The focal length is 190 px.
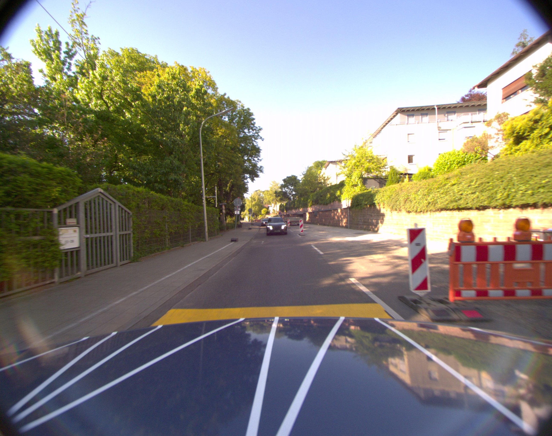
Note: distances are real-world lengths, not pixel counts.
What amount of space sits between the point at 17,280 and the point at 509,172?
13627 mm

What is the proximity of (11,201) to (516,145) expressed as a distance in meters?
19.5

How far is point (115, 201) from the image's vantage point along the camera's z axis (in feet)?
22.0

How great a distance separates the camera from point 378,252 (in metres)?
8.28

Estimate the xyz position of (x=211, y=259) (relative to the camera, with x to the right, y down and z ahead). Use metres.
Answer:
(-2.65, 1.59, 7.87)

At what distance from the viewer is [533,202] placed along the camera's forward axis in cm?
574

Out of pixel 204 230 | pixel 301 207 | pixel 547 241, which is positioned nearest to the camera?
pixel 547 241

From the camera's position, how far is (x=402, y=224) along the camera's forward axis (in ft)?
40.4

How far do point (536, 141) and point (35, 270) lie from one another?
19.0 meters

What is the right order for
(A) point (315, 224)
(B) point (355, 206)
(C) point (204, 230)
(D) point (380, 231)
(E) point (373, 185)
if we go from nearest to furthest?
(C) point (204, 230) → (D) point (380, 231) → (B) point (355, 206) → (E) point (373, 185) → (A) point (315, 224)

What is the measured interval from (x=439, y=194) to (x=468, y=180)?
4.12 ft

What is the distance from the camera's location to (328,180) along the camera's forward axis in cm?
3974

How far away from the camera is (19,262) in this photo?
12.3 feet

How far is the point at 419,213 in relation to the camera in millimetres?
10649

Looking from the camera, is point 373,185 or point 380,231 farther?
point 373,185

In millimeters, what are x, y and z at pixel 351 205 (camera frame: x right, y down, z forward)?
(7678, -1460, 19931)

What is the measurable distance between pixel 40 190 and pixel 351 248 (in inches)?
404

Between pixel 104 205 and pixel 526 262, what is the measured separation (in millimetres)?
9324

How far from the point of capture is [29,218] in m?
3.95

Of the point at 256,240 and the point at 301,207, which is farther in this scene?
the point at 301,207

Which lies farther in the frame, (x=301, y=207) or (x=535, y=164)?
(x=301, y=207)

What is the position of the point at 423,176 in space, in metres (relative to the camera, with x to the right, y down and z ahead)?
(13.96, -4.15, 18.50)

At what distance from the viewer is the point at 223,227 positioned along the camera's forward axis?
2362 cm
